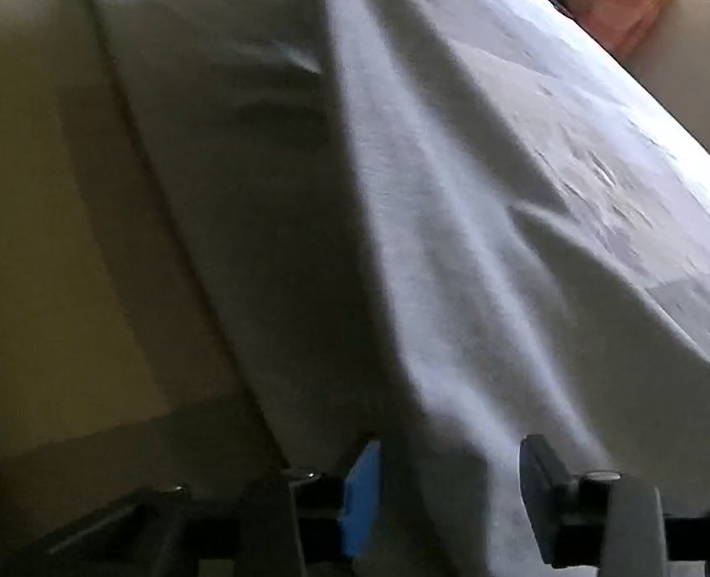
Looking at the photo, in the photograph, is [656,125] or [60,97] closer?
[60,97]

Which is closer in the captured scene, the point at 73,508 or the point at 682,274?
the point at 73,508

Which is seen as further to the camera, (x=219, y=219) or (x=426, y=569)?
(x=219, y=219)

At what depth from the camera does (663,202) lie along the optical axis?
645 mm

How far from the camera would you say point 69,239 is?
201 millimetres

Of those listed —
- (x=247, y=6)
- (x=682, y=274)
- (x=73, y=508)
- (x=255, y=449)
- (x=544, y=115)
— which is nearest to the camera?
(x=73, y=508)

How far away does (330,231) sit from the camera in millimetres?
267

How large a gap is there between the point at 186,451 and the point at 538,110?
54.8 centimetres

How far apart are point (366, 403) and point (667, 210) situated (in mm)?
569

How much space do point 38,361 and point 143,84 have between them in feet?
0.515

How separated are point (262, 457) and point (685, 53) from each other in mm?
2728

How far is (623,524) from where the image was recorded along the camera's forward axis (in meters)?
0.075

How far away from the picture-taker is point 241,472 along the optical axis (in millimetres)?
175

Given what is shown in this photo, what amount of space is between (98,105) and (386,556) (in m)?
0.224

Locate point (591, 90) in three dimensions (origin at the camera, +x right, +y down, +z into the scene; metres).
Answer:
(0.356, -0.310, 0.856)

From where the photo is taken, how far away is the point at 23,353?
0.548 ft

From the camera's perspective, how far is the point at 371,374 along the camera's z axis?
221 millimetres

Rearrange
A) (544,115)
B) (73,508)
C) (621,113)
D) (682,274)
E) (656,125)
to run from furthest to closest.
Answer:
1. (656,125)
2. (621,113)
3. (544,115)
4. (682,274)
5. (73,508)

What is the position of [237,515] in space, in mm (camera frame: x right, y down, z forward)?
(-19, 34, 87)

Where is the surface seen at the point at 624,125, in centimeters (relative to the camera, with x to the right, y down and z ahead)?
(38.8, -24.4, 81.0)

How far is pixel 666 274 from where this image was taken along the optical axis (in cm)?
48.8

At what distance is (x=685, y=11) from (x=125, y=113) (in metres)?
2.738

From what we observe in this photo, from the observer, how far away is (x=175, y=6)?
1.120ft
